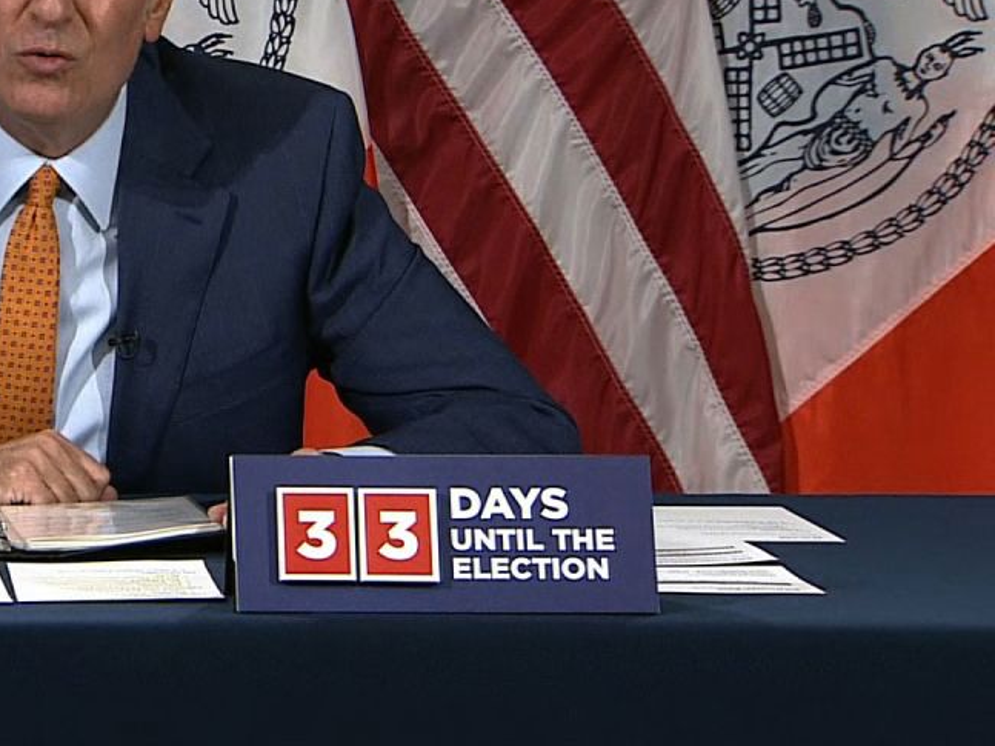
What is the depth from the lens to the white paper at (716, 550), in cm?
362.9
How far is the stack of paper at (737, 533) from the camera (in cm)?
365.1
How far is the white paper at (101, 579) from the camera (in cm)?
347.4
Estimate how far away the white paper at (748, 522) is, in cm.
376.7
